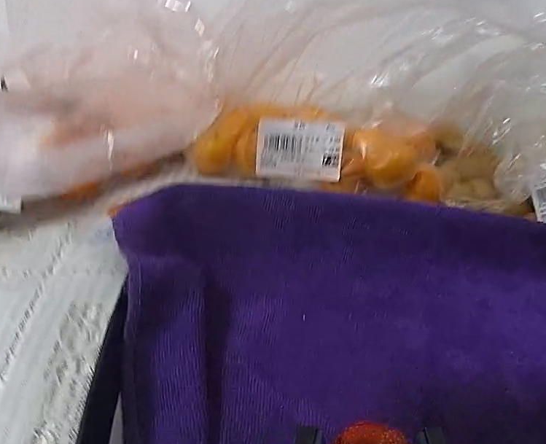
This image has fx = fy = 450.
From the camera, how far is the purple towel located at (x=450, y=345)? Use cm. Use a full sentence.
Relative to the camera, the purple towel located at (x=450, y=345) sits at a depth of 18.5 cm.
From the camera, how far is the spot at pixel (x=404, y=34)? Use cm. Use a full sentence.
Relative to the camera, the spot at pixel (x=404, y=34) sits at a depth of 21.4 cm.
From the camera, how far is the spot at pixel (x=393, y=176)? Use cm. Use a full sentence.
Relative to the camera, the spot at pixel (x=393, y=176) sits at a depth of 27.0 cm.
